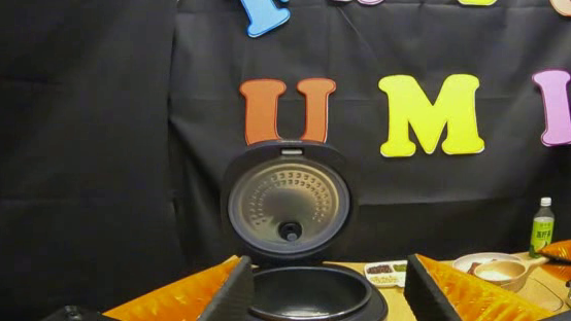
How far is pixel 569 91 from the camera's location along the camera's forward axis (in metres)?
0.769

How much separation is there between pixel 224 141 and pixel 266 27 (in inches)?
18.27

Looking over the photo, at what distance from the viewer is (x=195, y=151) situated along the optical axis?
107.3 centimetres

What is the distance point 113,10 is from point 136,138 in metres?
0.460

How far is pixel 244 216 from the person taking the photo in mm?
515

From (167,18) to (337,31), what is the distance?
611mm

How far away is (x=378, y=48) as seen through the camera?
97.5 centimetres

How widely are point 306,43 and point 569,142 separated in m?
0.973

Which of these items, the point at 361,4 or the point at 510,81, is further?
the point at 361,4

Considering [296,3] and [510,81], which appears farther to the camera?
[296,3]

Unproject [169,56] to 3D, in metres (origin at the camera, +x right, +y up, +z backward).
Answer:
(-0.420, 0.395, -1.045)

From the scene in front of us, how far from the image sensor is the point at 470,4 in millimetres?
870

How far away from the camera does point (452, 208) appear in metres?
0.922

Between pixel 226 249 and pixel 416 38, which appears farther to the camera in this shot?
pixel 226 249

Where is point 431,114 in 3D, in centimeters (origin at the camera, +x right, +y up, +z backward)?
(45.6, 15.8, -94.6)

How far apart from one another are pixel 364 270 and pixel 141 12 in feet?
3.674

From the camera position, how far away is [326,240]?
0.533 meters

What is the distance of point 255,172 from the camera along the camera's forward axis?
1.589 ft

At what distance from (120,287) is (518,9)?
5.684 feet

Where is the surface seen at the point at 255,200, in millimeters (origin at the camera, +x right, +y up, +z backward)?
(-48, -71, -508)

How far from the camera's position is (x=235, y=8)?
1063mm
